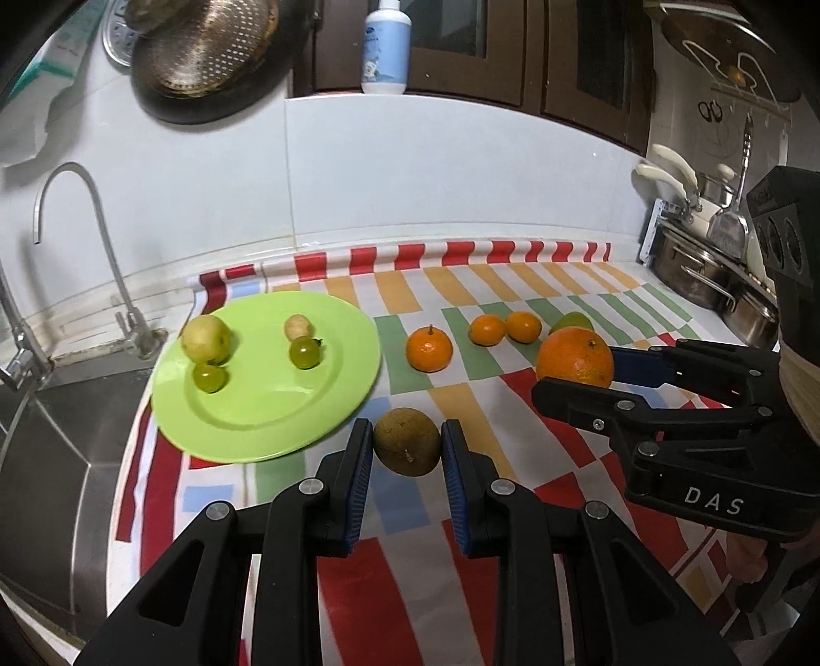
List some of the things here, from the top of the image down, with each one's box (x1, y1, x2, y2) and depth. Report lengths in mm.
- metal faucet: [32, 162, 161, 359], 276 mm
- green plate: [152, 292, 381, 463], 232 mm
- green fruit: [548, 311, 594, 335], 277 mm
- small beige round fruit: [284, 314, 313, 342], 283 mm
- small beige round fruit: [180, 314, 232, 364], 241 mm
- green fruit: [289, 336, 321, 370], 257 mm
- green fruit: [192, 363, 228, 393], 228 mm

